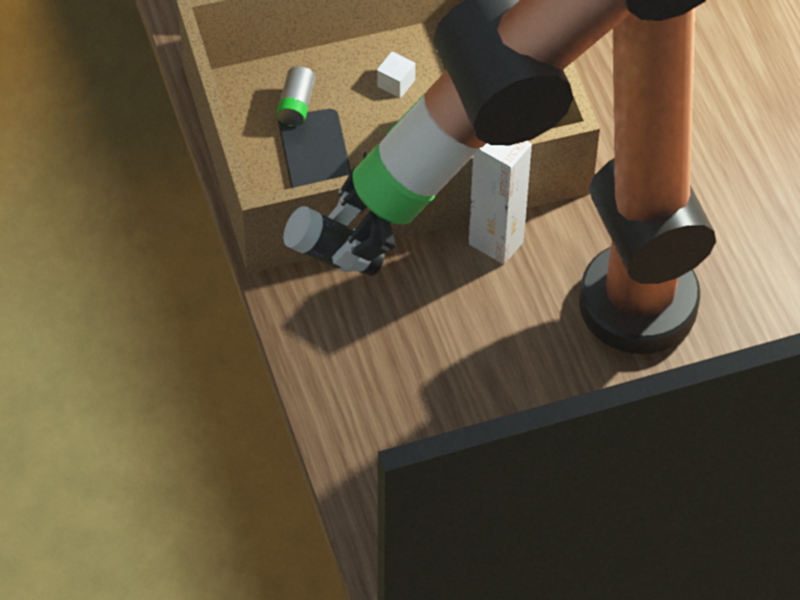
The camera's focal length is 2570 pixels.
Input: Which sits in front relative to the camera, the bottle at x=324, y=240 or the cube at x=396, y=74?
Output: The bottle, I think.
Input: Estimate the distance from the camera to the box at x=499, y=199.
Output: Somewhere near 2.74m.
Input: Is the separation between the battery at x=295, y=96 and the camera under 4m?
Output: Yes
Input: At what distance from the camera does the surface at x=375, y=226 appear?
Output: The surface at x=375, y=226 sits about 2.44m away.
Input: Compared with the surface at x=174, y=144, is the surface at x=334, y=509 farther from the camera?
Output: No
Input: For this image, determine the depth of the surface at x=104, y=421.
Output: 3.69m from the camera.
